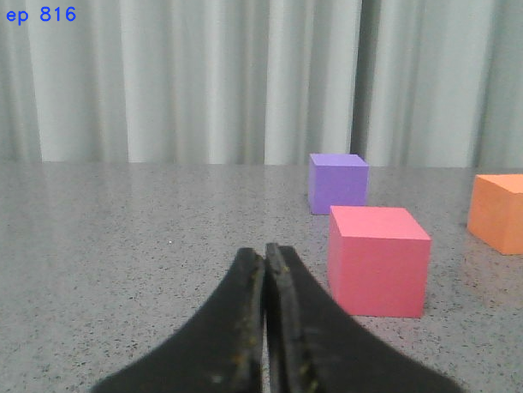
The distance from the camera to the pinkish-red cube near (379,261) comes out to 28.8 cm.
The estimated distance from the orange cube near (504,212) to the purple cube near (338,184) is 16.6 cm.
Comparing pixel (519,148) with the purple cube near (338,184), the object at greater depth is pixel (519,148).
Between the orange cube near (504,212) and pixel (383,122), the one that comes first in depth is the orange cube near (504,212).
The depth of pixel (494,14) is 64.4 cm.
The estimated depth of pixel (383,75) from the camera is 66.7 cm.
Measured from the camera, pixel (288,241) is 41.6 cm away.
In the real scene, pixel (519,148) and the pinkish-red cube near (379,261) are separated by 58.4 cm, point to point.
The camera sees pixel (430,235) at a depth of 44.0 cm.
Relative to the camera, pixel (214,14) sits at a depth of 63.6 cm.
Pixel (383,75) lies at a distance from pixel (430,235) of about 32.6 cm.
